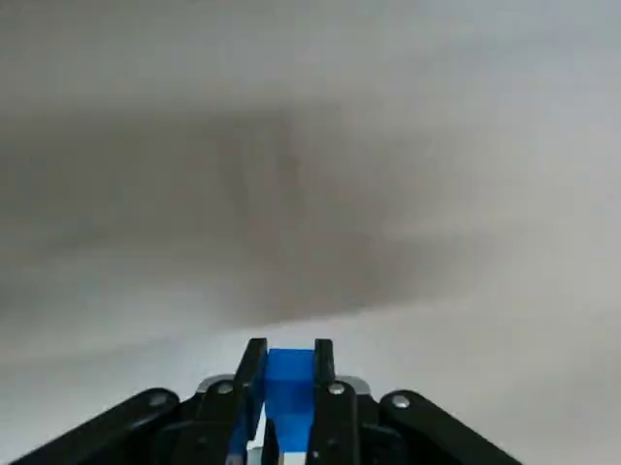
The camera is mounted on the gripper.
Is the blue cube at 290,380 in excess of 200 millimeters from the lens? No
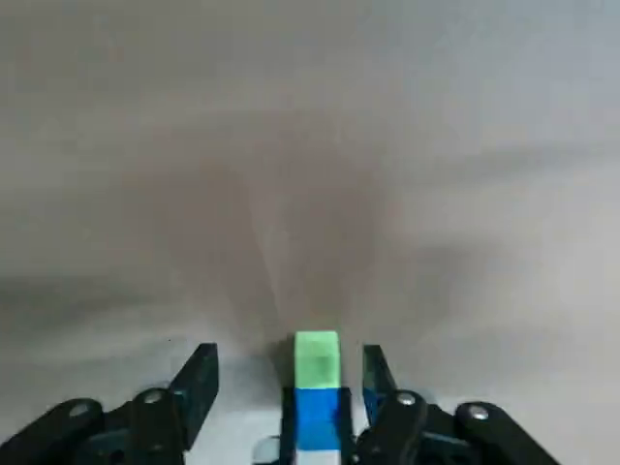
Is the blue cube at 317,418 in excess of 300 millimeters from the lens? No
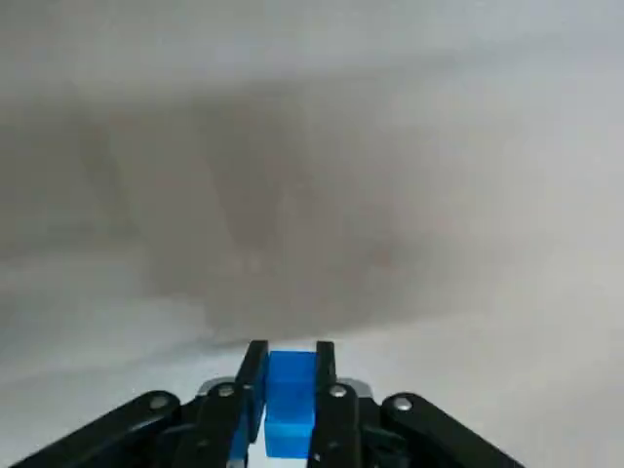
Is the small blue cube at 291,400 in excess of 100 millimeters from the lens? Yes
